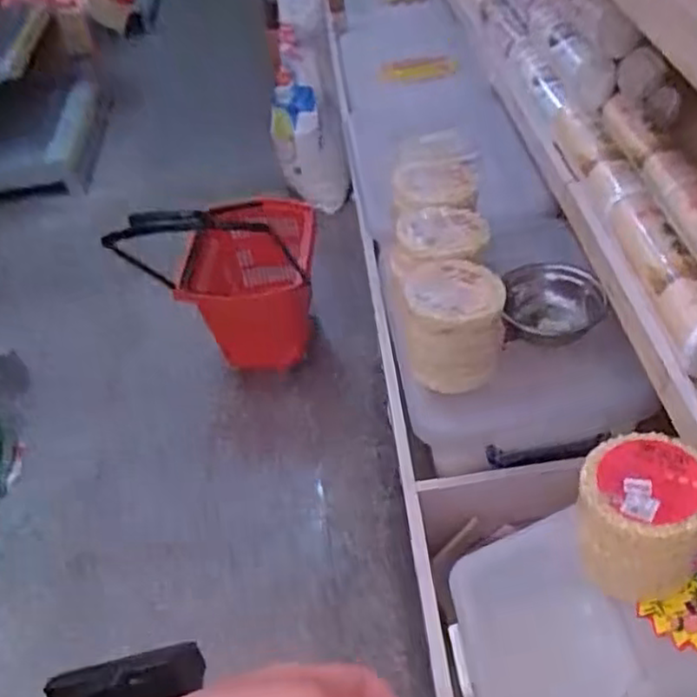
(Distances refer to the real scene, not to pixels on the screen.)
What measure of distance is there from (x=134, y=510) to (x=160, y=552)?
0.160 meters

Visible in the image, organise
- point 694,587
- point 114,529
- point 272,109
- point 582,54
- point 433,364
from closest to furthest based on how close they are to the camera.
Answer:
point 694,587, point 433,364, point 582,54, point 114,529, point 272,109

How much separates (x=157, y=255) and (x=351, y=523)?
82.4 cm

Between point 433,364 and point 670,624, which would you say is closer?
point 670,624

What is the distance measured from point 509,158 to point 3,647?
1.513 metres

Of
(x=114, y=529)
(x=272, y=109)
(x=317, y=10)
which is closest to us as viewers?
(x=114, y=529)

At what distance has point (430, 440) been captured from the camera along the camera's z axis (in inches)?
34.18

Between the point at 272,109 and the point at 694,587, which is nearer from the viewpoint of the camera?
the point at 694,587

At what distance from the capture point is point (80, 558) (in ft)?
6.219

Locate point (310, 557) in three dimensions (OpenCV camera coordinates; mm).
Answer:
(-105, 597, 1943)

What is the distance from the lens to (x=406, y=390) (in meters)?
0.885

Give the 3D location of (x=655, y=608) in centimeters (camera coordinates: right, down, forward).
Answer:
(27.8, 23.4, 56.5)

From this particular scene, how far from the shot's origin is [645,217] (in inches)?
30.71

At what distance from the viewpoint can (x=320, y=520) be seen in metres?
1.966

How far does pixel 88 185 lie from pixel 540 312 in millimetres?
2208

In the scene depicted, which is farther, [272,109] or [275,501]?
[272,109]

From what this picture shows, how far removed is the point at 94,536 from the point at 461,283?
1506 millimetres

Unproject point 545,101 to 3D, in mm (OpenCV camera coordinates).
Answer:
(308, -363, 1118)

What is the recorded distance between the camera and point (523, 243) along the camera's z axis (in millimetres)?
1121

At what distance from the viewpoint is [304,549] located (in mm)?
1956

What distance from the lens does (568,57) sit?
106.3 cm

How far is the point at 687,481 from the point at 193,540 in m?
1.684

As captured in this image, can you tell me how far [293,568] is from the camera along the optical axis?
76.36 inches
